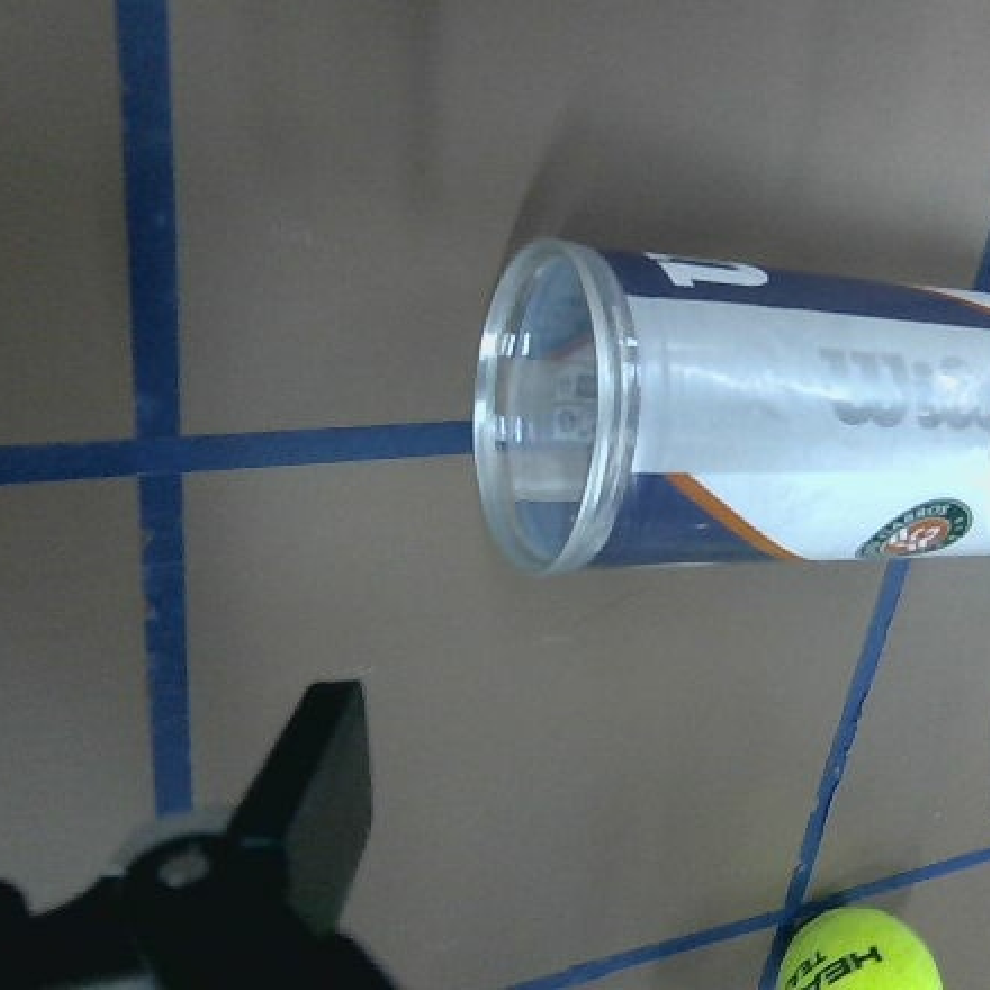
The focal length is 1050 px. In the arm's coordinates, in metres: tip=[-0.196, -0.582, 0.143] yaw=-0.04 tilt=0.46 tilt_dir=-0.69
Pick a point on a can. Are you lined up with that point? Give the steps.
Can: pixel (858, 439)
Going straight down, the gripper lands at: (464, 374)
Gap right in the image ≈ 0.073 m
Gap up in the image ≈ -0.001 m
Image right, in the arm's axes = (cos(yaw), sin(yaw)) = (cos(-0.04), sin(-0.04)) = (0.999, -0.040)
Image up, in the arm's axes = (-sin(yaw), cos(yaw)) = (0.040, 0.999)
Move = gap right × image right + gap up × image up = 0.073 × (0.999, -0.040) + (-0.001) × (0.040, 0.999) = (0.073, -0.004) m
Goal = tip + move = (-0.196, -0.582) + (0.073, -0.004) = (-0.123, -0.586) m
Distance to move = √(0.073² + (-0.004)²) = 0.073 m
Lined up (within 0.02 m)? 0.073 ≥ 0.02, so no
